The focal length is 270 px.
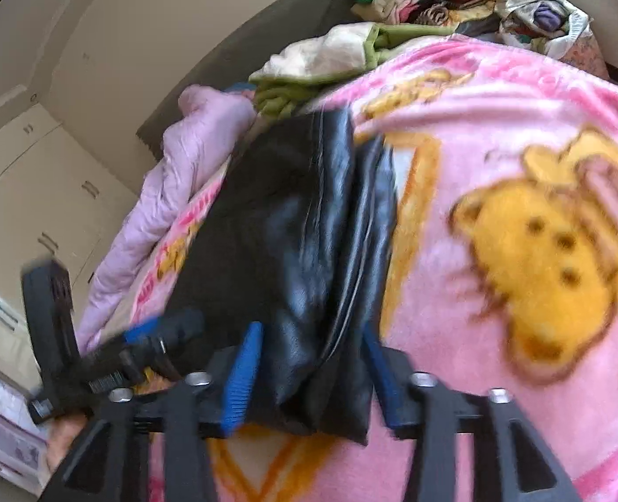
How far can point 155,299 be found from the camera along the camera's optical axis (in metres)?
0.512

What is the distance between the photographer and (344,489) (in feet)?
0.389

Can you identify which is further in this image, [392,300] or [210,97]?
[210,97]

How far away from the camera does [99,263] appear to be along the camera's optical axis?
6.426ft

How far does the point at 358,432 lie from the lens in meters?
0.121

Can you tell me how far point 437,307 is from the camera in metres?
0.159

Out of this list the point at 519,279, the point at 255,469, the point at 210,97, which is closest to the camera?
the point at 519,279

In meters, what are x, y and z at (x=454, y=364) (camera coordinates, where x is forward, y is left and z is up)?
(0.131, -0.085, -0.065)

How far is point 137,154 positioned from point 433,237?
115.63 inches

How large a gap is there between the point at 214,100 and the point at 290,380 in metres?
1.242

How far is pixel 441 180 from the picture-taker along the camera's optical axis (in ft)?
0.739

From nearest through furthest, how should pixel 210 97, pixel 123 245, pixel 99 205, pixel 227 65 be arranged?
1. pixel 123 245
2. pixel 210 97
3. pixel 227 65
4. pixel 99 205

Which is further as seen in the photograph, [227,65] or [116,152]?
[116,152]

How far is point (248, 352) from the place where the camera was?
9.9 cm

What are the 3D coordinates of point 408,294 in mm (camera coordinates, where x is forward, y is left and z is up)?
(180, -70, -30)

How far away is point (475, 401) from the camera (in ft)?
0.209

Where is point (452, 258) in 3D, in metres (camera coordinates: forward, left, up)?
(0.171, -0.100, -0.005)

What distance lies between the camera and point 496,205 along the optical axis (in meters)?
0.167

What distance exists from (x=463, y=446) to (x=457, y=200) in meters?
0.181

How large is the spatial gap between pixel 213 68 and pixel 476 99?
205.0 centimetres

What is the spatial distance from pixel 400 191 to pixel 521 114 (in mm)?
175

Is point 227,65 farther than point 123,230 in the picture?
Yes

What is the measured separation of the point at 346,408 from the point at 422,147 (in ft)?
0.899
